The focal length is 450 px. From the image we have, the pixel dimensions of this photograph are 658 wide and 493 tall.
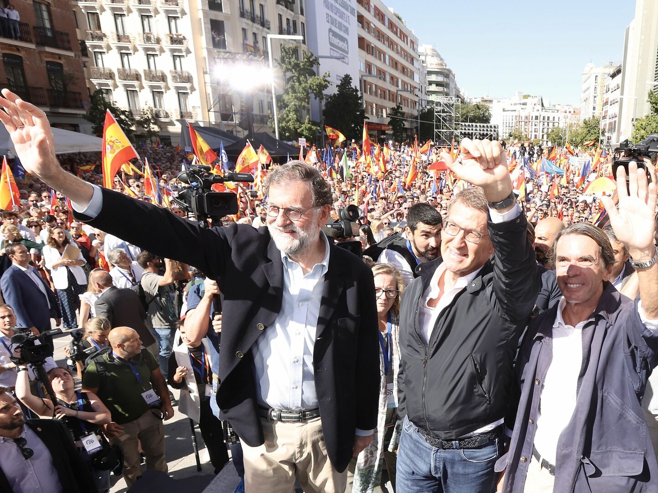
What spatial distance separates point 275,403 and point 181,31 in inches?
1508

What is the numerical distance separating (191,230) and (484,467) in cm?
175

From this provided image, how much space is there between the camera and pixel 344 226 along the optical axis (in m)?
3.41

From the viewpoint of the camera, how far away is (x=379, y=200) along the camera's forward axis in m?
12.9

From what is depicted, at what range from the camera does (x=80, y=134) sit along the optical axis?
1653 centimetres

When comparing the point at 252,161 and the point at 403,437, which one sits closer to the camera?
the point at 403,437

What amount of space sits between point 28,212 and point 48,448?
27.8 feet

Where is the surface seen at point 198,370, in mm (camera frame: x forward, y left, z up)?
(3604, 1042, -995)

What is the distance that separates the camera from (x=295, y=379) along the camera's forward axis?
2.02 m

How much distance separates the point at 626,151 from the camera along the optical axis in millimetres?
2833

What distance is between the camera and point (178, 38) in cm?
3424

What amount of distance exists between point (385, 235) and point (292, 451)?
5.31m

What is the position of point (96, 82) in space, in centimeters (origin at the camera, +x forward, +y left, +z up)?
(3487, 1794, 1269)

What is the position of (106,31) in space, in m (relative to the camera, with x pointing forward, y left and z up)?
(34.39, 16.93, 16.41)

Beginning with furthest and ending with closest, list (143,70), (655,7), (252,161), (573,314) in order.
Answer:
(655,7)
(143,70)
(252,161)
(573,314)

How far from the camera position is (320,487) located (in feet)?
7.17

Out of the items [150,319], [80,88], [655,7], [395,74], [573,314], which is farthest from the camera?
[395,74]

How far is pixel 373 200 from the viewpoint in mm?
13559

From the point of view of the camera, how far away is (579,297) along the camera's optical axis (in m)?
1.97

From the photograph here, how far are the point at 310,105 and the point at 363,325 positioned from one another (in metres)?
43.5

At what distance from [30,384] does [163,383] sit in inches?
37.9

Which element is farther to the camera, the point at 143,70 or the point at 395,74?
the point at 395,74

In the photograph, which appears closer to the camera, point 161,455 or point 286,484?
point 286,484
